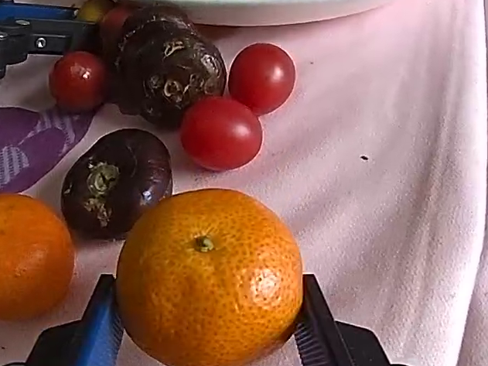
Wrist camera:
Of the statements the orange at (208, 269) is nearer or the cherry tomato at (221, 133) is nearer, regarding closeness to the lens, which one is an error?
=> the cherry tomato is nearer
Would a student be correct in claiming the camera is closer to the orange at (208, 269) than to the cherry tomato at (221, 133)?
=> yes
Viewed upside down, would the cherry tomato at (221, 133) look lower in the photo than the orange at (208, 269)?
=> yes
